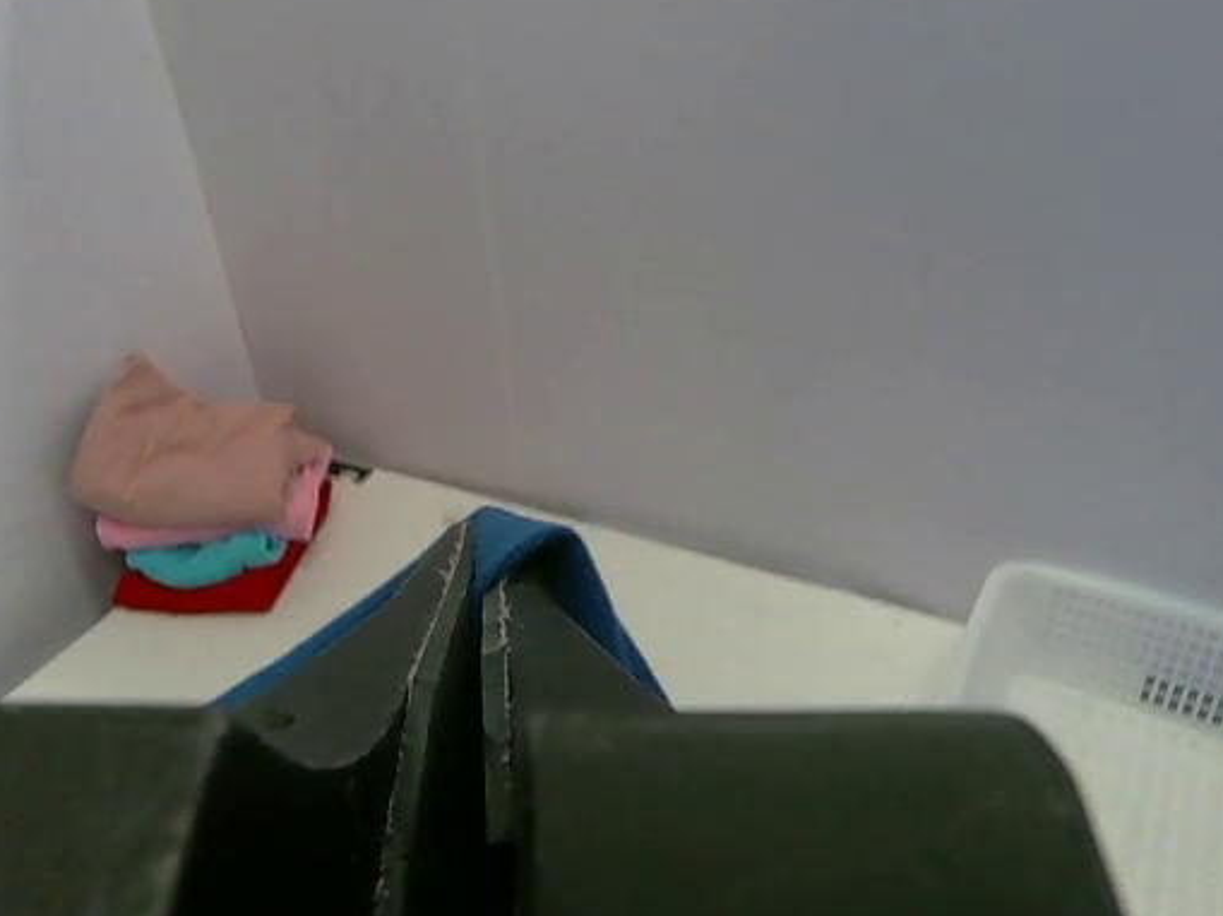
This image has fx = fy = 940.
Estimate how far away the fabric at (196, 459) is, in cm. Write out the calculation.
Actual size ≈ 23.0 cm
Opposite edges: (88, 424), (291, 491)
Apparent size = √((291 − 88)² + (491 − 424)²) = 214 px
Distance from the camera = focal length × actual size ÷ apparent size = 940 × 23.0 ÷ 214 = 101.0 cm
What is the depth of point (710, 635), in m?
0.929
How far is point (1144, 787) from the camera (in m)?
0.735
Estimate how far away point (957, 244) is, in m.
0.738
